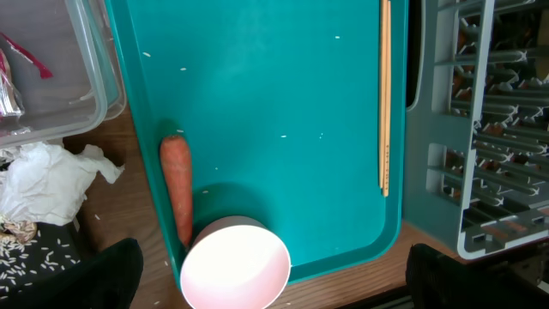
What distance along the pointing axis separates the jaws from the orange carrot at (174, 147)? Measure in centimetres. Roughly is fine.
17
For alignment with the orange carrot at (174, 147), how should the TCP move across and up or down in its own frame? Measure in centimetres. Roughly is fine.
left 10 / down 4
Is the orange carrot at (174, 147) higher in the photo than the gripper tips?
yes
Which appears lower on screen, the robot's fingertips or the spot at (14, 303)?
the spot at (14, 303)
